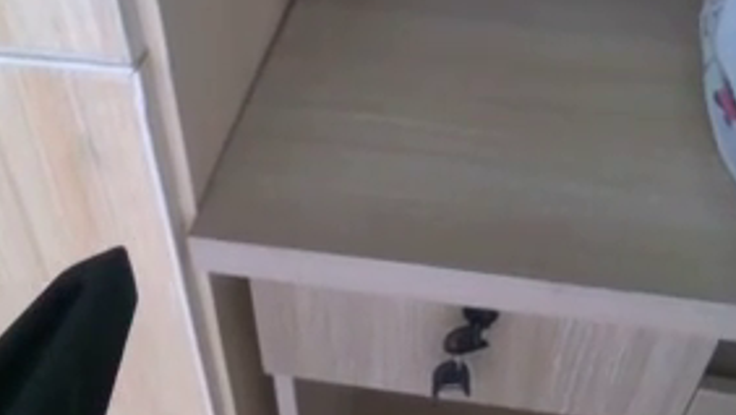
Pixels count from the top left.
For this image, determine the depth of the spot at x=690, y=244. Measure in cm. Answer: 48.7
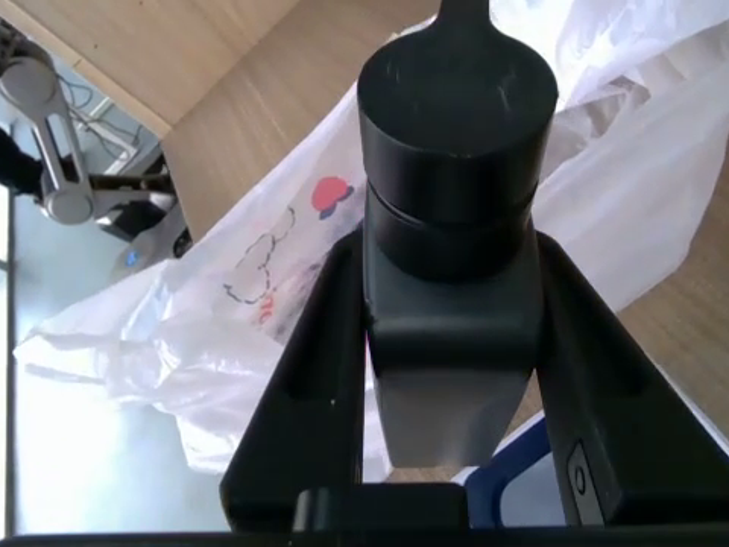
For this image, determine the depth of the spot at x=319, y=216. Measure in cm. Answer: 35.1
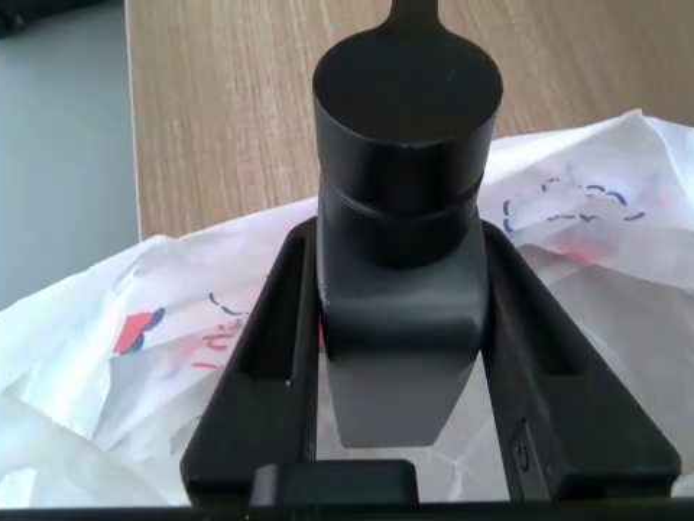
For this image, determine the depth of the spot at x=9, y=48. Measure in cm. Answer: 116.7
